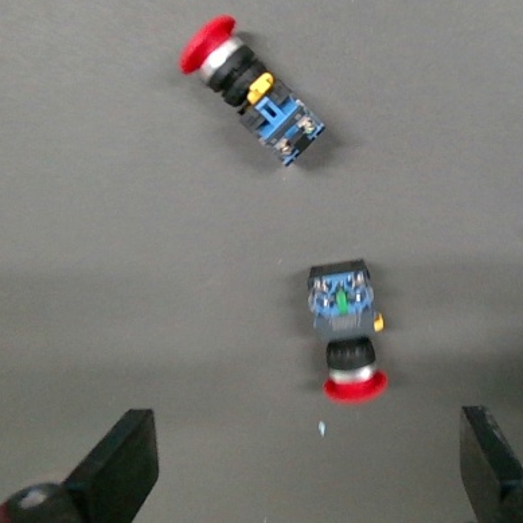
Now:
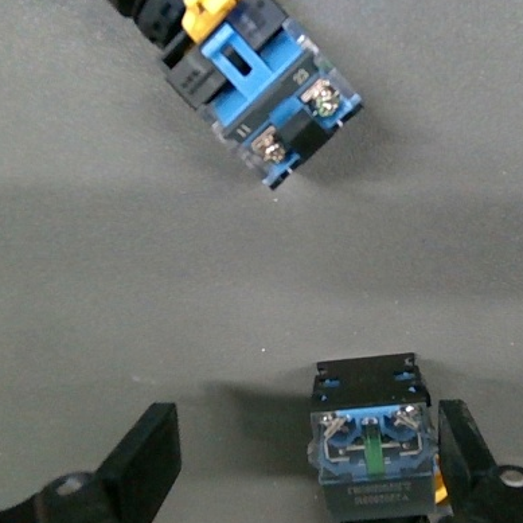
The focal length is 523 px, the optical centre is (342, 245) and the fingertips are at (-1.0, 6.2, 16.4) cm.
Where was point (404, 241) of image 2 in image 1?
[352, 196]
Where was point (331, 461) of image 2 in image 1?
[319, 307]
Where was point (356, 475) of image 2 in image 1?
[333, 314]
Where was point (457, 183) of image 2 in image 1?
[375, 165]
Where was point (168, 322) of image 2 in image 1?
[229, 248]
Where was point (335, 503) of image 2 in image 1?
[323, 330]
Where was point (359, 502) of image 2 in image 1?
[335, 329]
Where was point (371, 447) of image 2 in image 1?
[340, 296]
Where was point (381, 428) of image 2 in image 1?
[345, 288]
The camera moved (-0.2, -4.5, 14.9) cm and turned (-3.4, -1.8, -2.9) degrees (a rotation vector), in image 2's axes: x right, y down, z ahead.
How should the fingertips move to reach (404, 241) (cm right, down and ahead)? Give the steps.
In image 1: (352, 196)
Lens distortion: small
With the camera's turn undone = (352, 196) rotated by (3.4, 1.8, 2.9) degrees = (372, 165)
Shift in y = 165 − 241 = -76 px
Pixels from centre = 165 − 245 = -80 px
Depth = (focal length × move down − pixels from centre × move ahead) ÷ shift = (523 × (-4.5) − (-80) × 14.9) ÷ (-76) = (-2353.5 − (-1192)) ÷ (-76) = -1161.5 ÷ (-76) = 15.3 cm
Right of the camera = (x − centre x) × depth ÷ focal length = (404 − 342) × 15.3 ÷ 523 = 1.8 cm
Down from the camera = (y − centre y) × depth ÷ focal length = (241 − 245) × 15.3 ÷ 523 = -0.1 cm
From the fingertips = (right, down, depth) − fingertips = (1.8, -0.1, 15.3) − (-1.0, 6.2, 16.4) = (2.8, -6.3, -1.1) cm
Would the fingertips close on that exact spot? no
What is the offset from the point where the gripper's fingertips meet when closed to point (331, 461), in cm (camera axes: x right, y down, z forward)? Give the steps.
In image 1: (319, 307)
Lens distortion: small
With the camera's turn undone = (319, 307) rotated by (3.4, 1.8, 2.9) degrees = (333, 275)
Shift in y = 275 − 461 = -186 px
Pixels from centre = 275 − 245 = 30 px
Depth = (focal length × move down − pixels from centre × move ahead) ÷ shift = (523 × (-4.5) − 30 × 14.9) ÷ (-186) = (-2353.5 − 447) ÷ (-186) = -2800.5 ÷ (-186) = 15.1 cm
Right of the camera = (x − centre x) × depth ÷ focal length = (331 − 342) × 15.1 ÷ 523 = -0.3 cm
Down from the camera = (y − centre y) × depth ÷ focal length = (461 − 245) × 15.1 ÷ 523 = 6.2 cm
From the fingertips = (right, down, depth) − fingertips = (-0.3, 6.2, 15.1) − (-1.0, 6.2, 16.4) = (0.7, 0.0, -1.3) cm
Would the fingertips close on that exact spot? yes
